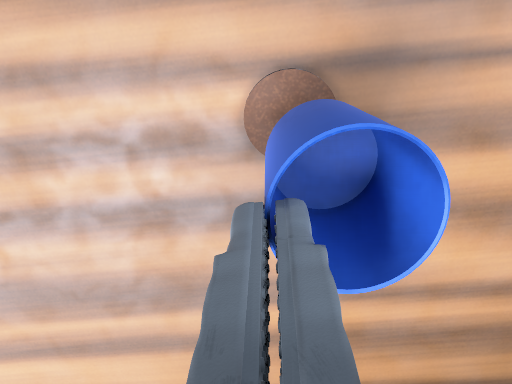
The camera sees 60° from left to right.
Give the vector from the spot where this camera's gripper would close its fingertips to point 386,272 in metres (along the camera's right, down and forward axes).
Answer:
(0.046, 0.021, 0.010)

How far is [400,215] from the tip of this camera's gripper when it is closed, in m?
0.062

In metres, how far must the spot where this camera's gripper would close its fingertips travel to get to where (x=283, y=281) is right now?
0.055

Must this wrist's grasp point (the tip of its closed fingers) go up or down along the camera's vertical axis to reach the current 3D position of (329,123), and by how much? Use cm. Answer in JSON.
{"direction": "up", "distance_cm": 3.5}

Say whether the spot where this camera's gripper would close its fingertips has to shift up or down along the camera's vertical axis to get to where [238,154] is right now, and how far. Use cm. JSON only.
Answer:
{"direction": "up", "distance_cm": 3.4}

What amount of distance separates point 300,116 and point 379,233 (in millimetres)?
63

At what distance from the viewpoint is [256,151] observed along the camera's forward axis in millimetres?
276

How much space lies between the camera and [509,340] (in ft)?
1.075

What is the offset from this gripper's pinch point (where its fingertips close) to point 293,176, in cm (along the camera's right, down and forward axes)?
(1.3, -1.9, 5.8)

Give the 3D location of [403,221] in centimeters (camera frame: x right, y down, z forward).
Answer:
(6.3, 1.3, 19.0)

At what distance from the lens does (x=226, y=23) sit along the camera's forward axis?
0.248 meters

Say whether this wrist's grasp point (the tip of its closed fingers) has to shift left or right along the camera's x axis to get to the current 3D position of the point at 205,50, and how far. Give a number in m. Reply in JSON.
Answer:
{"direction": "left", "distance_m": 0.035}

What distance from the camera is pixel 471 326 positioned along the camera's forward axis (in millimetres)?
324

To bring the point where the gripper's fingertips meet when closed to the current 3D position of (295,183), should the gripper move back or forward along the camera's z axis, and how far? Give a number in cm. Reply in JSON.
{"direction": "forward", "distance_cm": 6.0}

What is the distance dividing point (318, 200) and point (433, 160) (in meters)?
0.083

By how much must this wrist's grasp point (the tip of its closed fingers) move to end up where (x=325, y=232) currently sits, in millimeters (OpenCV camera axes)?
(27, 8, 44)

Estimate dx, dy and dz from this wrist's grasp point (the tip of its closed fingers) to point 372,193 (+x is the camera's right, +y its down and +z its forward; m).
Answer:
(0.052, -0.010, 0.053)

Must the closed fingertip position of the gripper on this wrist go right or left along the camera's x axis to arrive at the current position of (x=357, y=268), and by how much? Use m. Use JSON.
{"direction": "right", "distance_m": 0.036}

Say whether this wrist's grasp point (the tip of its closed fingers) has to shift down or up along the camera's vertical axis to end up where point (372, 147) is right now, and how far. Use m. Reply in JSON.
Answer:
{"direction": "up", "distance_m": 0.033}

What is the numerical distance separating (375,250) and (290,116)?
0.234 feet
